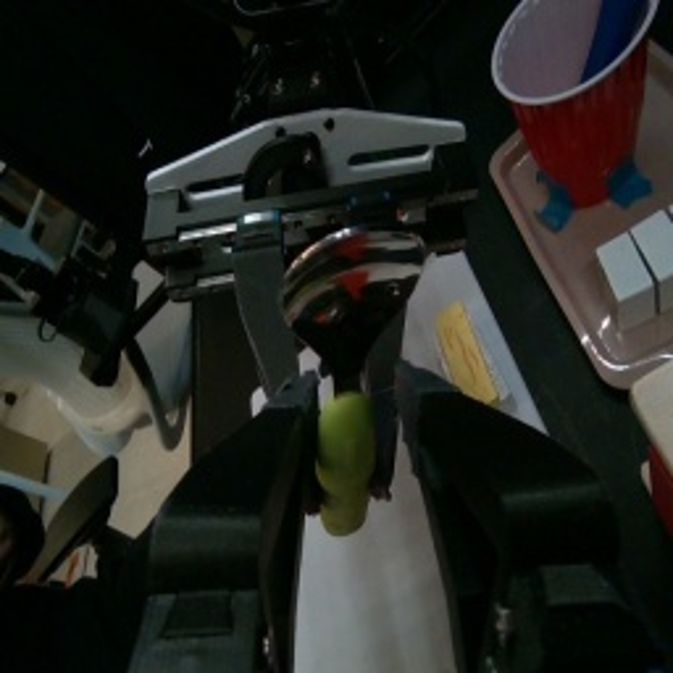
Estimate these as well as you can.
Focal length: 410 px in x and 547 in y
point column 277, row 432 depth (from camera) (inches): 4.0
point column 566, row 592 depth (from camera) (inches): 2.7
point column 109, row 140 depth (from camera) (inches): 29.3
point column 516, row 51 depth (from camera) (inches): 12.0
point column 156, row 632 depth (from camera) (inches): 2.6
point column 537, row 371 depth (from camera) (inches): 12.4
